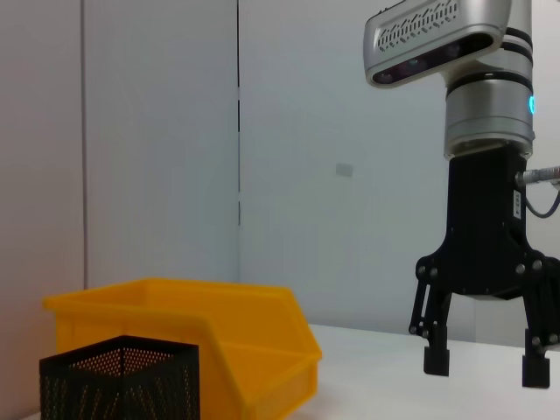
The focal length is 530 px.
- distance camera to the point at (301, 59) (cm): 90.9
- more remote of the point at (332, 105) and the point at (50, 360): point at (332, 105)
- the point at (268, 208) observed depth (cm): 93.9
